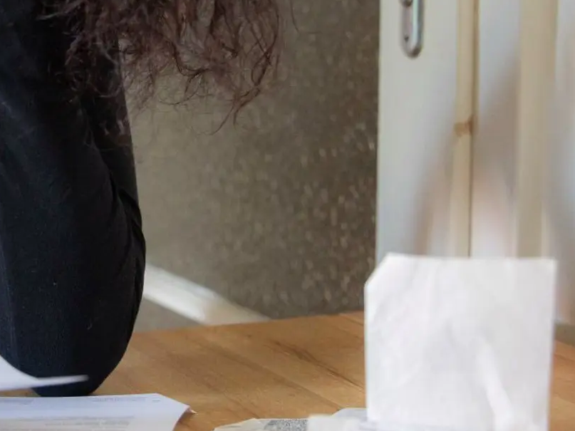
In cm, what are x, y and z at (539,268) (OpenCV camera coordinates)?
(11, 2, 62)

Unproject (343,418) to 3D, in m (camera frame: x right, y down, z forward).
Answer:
(0.03, 0.10, 0.66)

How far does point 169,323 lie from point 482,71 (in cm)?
82

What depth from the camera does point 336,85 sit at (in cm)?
142

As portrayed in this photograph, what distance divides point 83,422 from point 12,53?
232 mm

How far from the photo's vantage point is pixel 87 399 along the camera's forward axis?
811mm

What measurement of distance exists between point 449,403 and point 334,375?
265 millimetres

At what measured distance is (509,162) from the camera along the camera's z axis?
114cm

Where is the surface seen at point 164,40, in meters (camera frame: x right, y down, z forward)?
(-0.08, -0.12, 0.90)

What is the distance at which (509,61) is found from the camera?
3.71 ft

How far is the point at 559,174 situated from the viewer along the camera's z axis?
112 cm

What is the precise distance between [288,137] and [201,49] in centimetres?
59

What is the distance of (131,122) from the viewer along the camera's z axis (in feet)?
3.57

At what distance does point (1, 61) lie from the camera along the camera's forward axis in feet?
2.69

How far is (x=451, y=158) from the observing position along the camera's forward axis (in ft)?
3.92

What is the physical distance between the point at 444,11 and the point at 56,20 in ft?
1.47

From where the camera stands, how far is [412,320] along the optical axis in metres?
0.62

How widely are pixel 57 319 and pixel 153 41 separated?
0.20m
